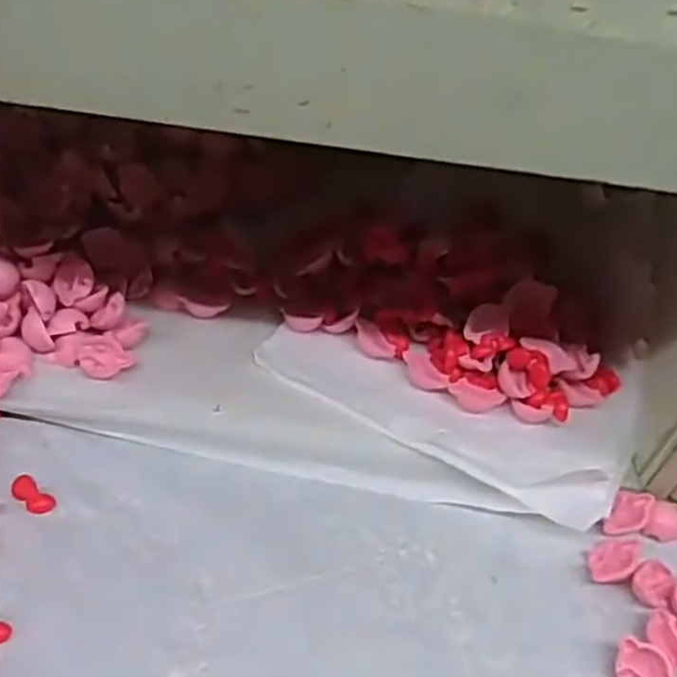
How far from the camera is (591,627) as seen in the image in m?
0.451

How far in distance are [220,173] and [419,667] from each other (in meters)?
0.395

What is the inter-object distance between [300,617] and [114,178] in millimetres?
345

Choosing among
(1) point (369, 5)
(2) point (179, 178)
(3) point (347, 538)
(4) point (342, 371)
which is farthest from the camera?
(2) point (179, 178)

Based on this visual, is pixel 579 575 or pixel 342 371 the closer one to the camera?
pixel 579 575

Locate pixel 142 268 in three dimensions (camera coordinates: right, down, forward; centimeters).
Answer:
(-14.6, -4.9, 55.8)

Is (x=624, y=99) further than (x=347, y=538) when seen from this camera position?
No

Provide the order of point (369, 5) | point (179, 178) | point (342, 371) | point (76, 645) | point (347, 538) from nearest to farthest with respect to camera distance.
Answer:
point (369, 5) → point (76, 645) → point (347, 538) → point (342, 371) → point (179, 178)

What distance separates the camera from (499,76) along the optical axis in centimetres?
31.9

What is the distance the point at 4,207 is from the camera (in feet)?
1.744

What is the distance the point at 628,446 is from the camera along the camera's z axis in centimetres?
51.8

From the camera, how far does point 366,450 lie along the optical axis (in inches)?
19.54

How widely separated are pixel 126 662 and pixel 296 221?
1.191 feet

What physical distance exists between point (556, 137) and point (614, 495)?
26.3 centimetres

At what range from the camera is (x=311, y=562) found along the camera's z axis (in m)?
0.455

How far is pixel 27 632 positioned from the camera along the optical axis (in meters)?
0.401

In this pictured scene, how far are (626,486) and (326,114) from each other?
327mm

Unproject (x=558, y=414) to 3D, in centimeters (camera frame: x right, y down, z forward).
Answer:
(14.5, 5.4, 51.6)

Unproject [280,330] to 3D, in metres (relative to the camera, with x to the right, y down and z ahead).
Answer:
(-0.043, -0.003, 0.551)

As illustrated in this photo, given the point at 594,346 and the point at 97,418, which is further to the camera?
the point at 594,346

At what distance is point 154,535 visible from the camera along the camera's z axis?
457mm

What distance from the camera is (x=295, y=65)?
31.6 cm

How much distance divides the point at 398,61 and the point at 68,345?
29.7 cm
